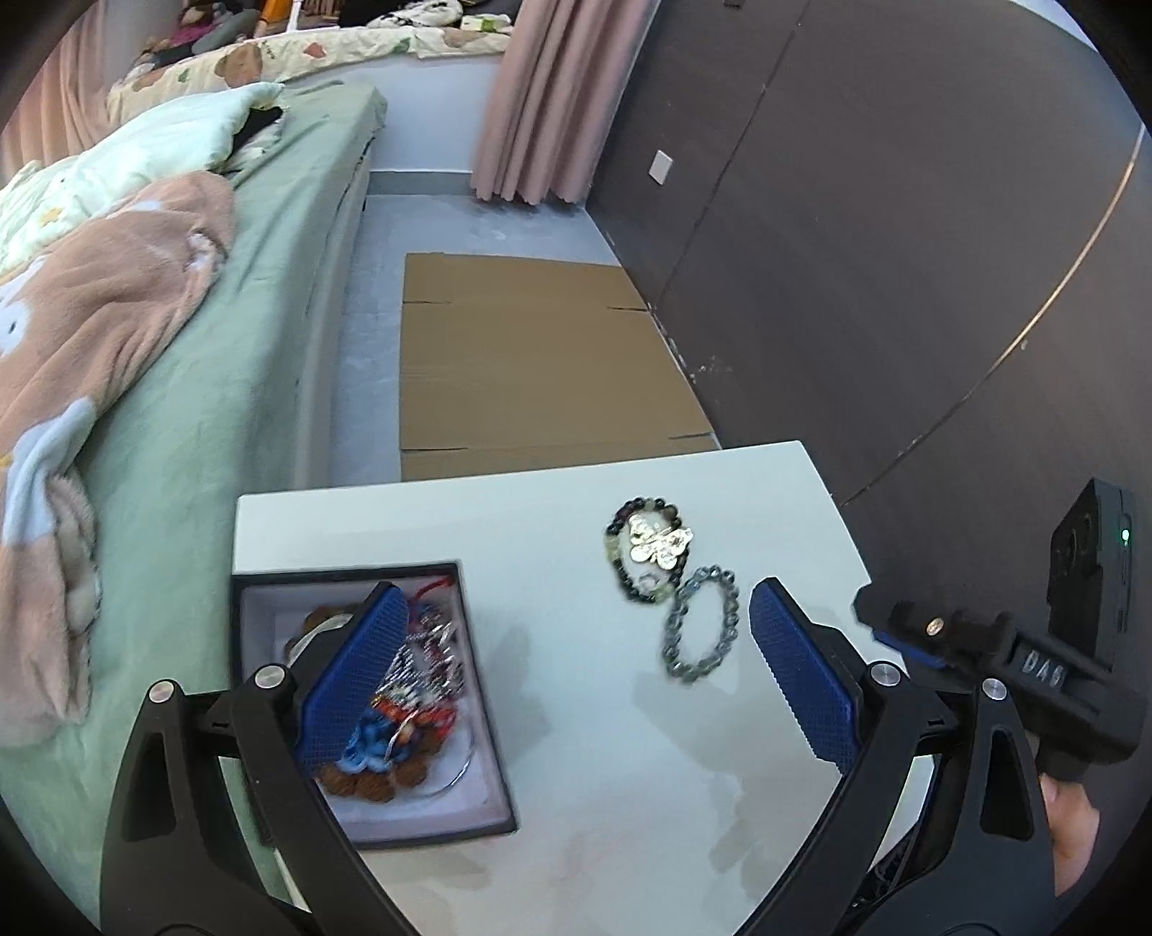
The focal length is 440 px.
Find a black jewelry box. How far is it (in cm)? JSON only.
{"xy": [270, 605], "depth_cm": 16.2}
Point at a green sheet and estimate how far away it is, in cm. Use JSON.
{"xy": [206, 430], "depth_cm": 23.2}
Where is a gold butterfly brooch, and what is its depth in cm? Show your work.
Pixel: (662, 547)
Edges: (629, 535), (684, 551)
Apparent span = sqrt((684 - 629)^2 + (551 - 535)^2) = 57 px
True span: about 3.7 cm
Depth = focal length * true span / apparent span = 440 * 3.7 / 57 = 28.6 cm
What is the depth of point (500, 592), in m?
0.23
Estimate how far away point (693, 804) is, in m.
0.19
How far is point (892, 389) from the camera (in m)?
0.59
